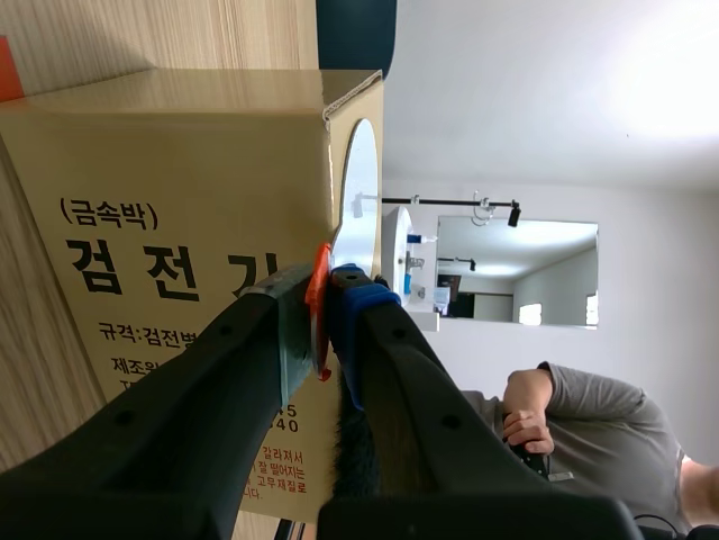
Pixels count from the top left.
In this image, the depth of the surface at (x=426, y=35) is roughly 1.4 meters.
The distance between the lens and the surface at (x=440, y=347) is 2.5 meters.
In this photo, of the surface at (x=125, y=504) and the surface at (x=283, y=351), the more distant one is the surface at (x=283, y=351).
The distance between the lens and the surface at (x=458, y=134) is 2.0 meters.
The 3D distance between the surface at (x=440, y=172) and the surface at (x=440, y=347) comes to 1.0 meters.
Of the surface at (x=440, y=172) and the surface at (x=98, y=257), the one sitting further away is the surface at (x=440, y=172).
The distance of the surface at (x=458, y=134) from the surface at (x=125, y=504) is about 2.1 meters.
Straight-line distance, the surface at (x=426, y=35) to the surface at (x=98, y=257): 1.5 meters.
